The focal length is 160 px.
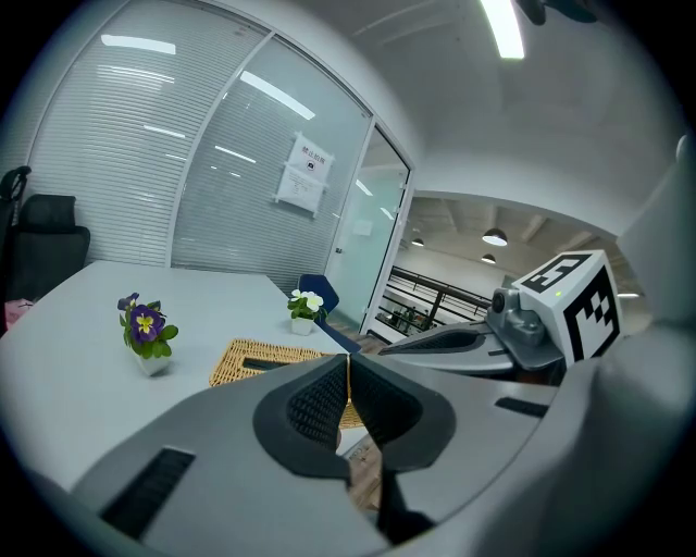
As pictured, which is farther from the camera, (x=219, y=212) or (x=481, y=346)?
(x=219, y=212)

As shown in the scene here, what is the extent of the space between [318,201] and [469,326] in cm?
121.1

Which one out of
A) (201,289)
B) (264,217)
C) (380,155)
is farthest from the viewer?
(380,155)

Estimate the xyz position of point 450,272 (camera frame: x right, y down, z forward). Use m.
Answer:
(2.453, -0.072, 3.502)

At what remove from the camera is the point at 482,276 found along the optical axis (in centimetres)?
307.6

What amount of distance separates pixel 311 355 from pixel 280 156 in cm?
110.3

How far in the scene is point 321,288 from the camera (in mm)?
1196

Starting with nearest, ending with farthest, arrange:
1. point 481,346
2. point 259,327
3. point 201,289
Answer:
point 481,346, point 259,327, point 201,289

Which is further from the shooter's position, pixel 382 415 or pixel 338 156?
pixel 338 156

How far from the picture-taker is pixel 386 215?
79.90 inches

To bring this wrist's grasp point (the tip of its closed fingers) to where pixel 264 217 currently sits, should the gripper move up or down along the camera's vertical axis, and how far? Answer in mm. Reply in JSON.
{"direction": "up", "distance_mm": 415}

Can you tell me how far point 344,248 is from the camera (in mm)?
2228

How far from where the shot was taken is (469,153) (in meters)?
1.637

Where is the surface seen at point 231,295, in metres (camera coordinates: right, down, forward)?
(-0.485, 0.083, 0.606)

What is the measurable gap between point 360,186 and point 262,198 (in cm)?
121.2

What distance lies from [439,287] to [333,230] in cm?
144.7

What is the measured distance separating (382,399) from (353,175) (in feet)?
5.003

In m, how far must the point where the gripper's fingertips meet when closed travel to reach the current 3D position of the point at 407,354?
0.041

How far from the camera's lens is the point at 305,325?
0.510m

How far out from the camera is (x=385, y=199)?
1990mm

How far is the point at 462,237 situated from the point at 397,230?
2489mm

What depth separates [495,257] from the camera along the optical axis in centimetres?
293.7

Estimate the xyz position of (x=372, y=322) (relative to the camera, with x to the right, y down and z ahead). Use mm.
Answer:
(366, 669, 2267)

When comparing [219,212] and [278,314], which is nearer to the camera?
[278,314]

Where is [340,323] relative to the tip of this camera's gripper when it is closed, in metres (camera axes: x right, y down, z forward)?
(-0.092, 0.651, 2.237)

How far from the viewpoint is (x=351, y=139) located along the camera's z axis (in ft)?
3.759

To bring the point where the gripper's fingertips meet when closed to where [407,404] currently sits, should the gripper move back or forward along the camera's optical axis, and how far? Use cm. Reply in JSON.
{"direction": "back", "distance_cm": 5.2}
